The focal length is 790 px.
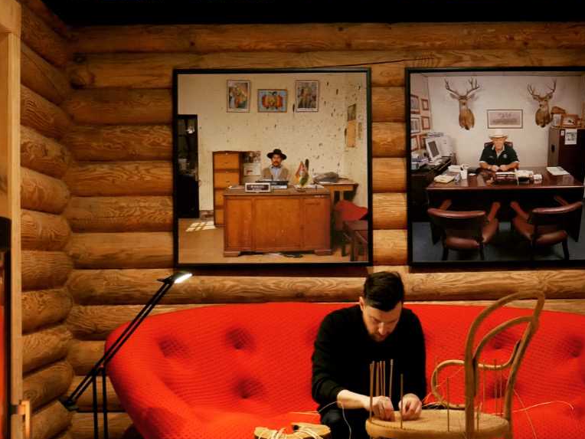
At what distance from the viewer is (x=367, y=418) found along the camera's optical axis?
12.9 feet

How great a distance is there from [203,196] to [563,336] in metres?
2.60

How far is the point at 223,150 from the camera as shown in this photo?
18.5ft

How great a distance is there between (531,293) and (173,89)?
2904mm

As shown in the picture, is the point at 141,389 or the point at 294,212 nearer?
the point at 141,389

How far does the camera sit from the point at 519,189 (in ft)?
18.4

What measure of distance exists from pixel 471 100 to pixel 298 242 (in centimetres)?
159

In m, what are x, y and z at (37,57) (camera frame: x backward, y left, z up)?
(-5.00, 1.59, 1.01)

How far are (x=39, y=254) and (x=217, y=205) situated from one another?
128 cm

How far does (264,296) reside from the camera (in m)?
5.62

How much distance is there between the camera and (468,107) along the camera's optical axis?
564 centimetres

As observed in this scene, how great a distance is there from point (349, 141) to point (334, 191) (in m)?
0.37

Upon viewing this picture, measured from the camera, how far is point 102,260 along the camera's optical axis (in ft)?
18.5

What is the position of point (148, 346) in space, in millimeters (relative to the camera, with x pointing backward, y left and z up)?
(-4777, 864, -765)

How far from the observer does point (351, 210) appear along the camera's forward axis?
221 inches

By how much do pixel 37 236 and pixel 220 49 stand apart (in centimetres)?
189

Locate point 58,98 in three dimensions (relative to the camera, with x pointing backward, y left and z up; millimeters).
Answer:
(-5447, 1593, 823)

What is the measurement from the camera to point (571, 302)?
5.62 meters

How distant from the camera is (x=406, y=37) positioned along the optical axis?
225 inches
